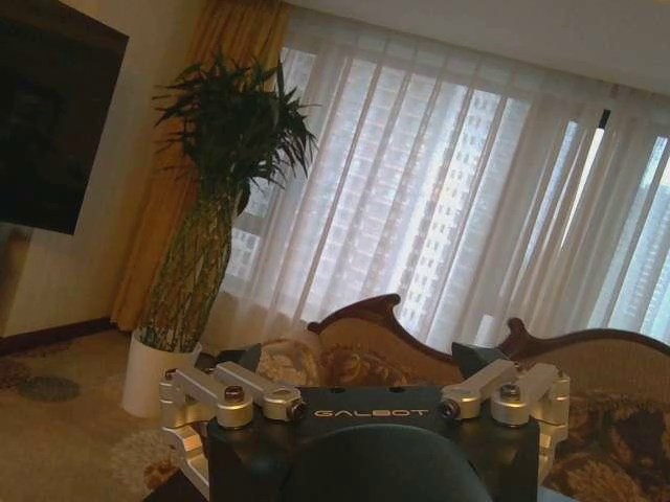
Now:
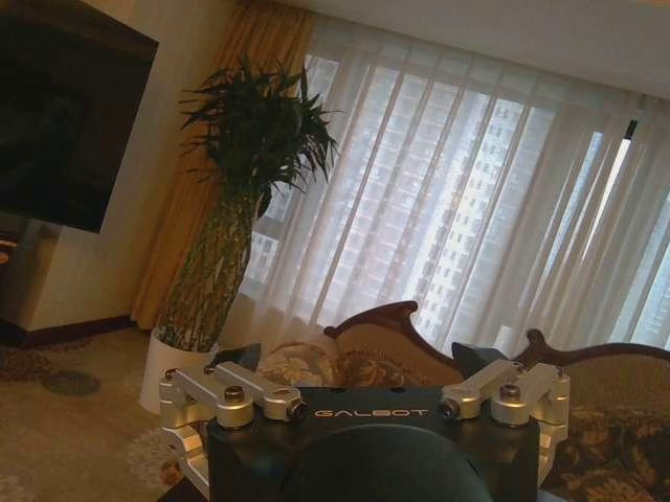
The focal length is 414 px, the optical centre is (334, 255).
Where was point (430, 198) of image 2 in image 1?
[412, 189]
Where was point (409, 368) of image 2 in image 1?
[393, 361]
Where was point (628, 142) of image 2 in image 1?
[602, 131]
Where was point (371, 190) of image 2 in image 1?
[352, 183]
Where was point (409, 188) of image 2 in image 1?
[391, 180]
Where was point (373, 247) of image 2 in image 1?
[356, 240]
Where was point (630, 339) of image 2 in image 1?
[608, 323]
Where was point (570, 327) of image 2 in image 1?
[549, 314]
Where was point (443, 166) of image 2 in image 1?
[423, 158]
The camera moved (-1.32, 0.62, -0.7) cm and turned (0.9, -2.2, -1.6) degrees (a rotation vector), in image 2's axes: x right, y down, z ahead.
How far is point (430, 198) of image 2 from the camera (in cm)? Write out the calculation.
Match in image 1: (412, 189)
Lens distortion: small
Without the rotation = (412, 189) rotated by (-0.9, 2.2, 1.6) degrees = (430, 198)
Shift in x = 430 - 430 = 0 px, too small to triangulate
Estimated depth ~ 244.4 cm
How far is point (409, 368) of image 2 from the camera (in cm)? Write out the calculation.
Match in image 1: (393, 361)
Lens distortion: small
Without the rotation = (393, 361) rotated by (-0.9, 2.2, 1.6) degrees = (406, 370)
Shift in x = 406 - 409 = -3 px, too small to triangulate
Estimated depth ~ 170.8 cm
